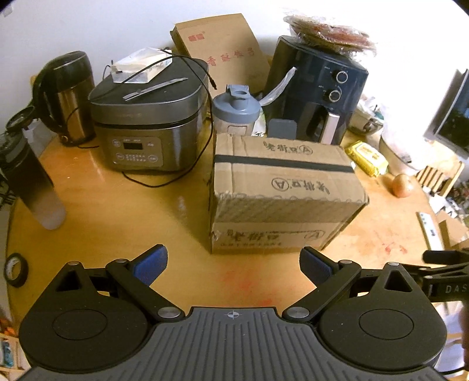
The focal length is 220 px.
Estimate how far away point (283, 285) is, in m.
0.378
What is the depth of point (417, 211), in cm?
52.5
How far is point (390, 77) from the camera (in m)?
0.664
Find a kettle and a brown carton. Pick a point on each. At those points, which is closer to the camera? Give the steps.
Kettle: pixel (66, 97), depth ≈ 40.5 cm
Brown carton: pixel (280, 193), depth ≈ 27.6 cm
Comparison: 27.6 < 40.5
Closer: brown carton
